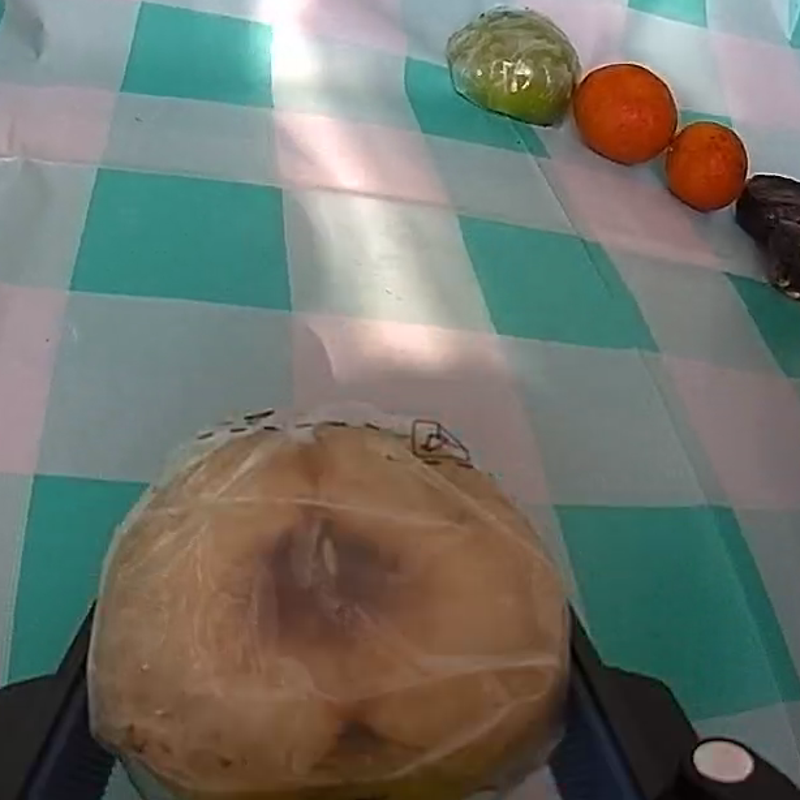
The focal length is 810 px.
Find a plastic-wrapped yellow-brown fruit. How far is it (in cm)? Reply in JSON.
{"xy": [334, 626], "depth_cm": 9.1}
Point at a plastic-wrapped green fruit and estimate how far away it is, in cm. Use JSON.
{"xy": [507, 61], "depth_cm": 30.3}
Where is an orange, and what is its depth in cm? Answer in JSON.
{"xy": [623, 108], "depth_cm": 29.7}
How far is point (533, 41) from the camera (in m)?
0.302
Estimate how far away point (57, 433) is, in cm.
16.0
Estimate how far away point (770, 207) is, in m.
0.296
